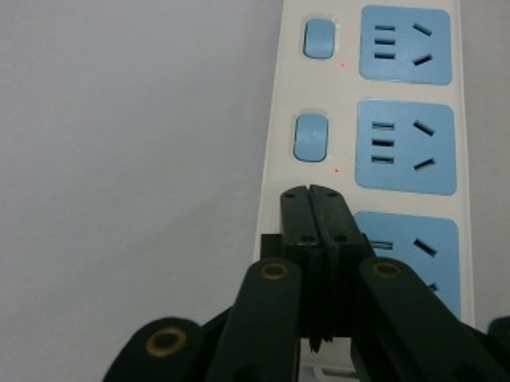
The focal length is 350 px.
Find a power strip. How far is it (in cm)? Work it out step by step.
Location: (368, 121)
Endpoints: (266, 162), (466, 162)
Apparent span = 466 - 266 = 200 px
Actual span ≈ 6.9 cm
Distance = focal length × actual span / apparent span = 350 × 6.9 / 200 = 12.1 cm
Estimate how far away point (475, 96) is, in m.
0.160
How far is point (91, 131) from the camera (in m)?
0.158
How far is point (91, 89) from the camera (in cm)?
16.4
